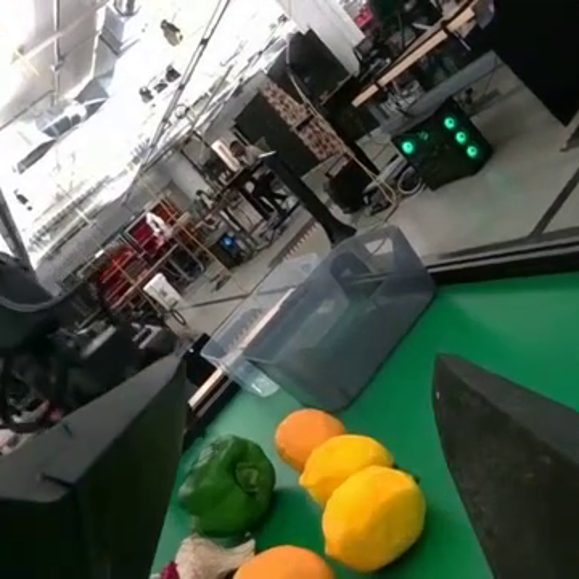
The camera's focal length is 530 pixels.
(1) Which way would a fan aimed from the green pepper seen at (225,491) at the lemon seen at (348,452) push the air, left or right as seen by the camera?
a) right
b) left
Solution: a)
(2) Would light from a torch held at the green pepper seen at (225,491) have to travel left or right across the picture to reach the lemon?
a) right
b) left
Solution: a)
